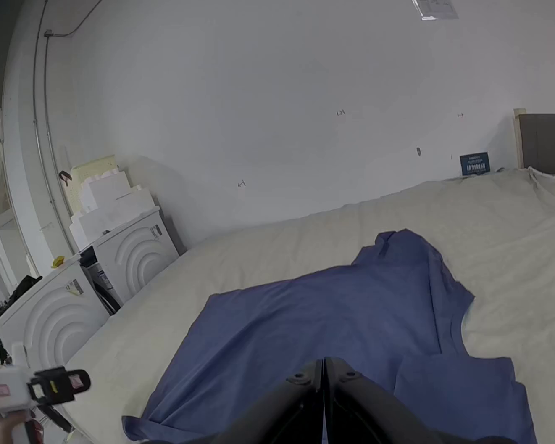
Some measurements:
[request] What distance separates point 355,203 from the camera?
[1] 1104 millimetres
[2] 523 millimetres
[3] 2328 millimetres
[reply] 1
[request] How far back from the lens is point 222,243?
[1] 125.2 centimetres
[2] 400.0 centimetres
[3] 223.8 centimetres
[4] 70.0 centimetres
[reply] 1
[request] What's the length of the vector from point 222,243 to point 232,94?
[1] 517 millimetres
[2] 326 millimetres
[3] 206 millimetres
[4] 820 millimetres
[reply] 4
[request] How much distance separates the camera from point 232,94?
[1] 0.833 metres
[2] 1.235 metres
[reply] 2
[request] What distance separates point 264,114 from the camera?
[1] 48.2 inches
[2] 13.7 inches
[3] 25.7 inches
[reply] 1
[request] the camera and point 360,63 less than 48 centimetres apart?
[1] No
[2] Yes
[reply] 1
